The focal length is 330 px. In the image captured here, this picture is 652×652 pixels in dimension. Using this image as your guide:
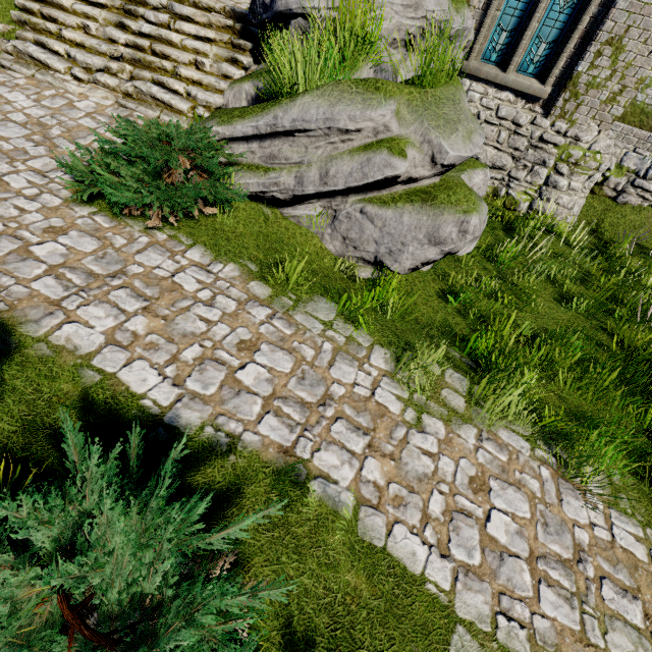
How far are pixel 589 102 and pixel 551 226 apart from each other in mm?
3023

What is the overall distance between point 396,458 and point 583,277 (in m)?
7.45

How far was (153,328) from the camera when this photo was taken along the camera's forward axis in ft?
11.2

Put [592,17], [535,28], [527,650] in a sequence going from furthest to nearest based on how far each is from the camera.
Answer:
[535,28] → [592,17] → [527,650]

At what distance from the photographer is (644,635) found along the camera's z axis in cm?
276

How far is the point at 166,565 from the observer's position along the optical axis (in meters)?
1.63

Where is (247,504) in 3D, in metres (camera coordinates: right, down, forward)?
(-0.62, 1.41, 2.57)

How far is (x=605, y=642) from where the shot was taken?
264 cm

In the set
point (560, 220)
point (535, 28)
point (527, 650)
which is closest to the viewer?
point (527, 650)

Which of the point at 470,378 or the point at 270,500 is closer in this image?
the point at 270,500

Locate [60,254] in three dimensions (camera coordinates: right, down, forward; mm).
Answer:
(-3021, -818, 3711)

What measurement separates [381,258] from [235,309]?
2.60 metres

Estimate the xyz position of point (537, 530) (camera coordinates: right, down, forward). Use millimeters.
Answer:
(2021, 1953, 3117)

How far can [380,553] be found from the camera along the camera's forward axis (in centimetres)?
261

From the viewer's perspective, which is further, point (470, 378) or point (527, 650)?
point (470, 378)

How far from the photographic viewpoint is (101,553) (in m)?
1.64

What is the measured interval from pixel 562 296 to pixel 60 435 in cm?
846

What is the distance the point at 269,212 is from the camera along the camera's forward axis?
5.43 meters

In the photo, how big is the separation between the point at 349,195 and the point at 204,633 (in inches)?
204

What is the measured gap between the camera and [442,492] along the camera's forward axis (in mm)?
3104

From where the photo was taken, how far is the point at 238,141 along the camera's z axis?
4.96m

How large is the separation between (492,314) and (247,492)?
5.11m

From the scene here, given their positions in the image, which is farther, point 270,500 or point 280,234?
point 280,234
